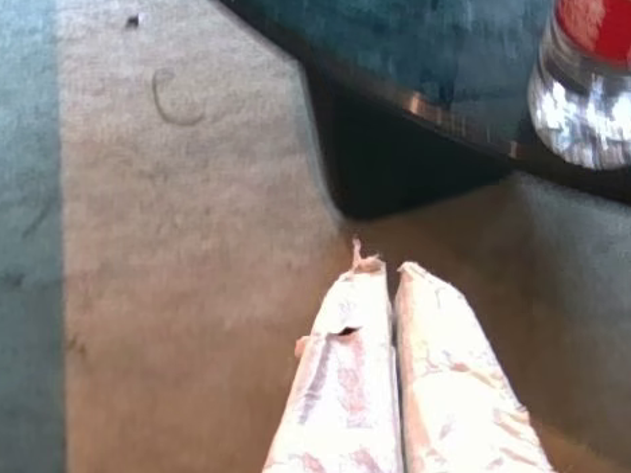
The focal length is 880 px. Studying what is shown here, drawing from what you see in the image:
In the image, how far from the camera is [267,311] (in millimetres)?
878

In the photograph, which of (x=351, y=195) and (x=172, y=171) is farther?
(x=172, y=171)

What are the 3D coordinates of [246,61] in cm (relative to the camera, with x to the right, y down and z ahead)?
(-8.5, -20.8, 109.1)

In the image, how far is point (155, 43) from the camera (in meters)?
1.11

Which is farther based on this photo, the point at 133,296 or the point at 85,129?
the point at 85,129

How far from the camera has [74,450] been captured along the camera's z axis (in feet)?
2.58

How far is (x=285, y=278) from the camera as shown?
900mm

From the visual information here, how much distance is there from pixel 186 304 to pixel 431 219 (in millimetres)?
276

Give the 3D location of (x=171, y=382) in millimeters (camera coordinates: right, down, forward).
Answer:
(-139, 142, 829)

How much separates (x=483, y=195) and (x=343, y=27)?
0.52m

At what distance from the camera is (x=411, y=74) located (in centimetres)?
45.4

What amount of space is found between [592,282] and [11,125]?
0.67m

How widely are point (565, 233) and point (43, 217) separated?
0.56m

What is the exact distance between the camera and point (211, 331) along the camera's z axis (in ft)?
2.83

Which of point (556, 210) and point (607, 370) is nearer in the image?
point (607, 370)

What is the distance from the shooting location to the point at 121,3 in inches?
45.41

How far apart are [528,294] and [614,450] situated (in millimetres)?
180

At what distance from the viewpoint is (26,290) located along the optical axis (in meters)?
0.89

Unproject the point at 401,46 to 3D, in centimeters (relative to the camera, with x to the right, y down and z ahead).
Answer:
(4.4, -9.6, 46.6)

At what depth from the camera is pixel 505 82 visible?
0.45 meters

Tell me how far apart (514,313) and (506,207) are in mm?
135
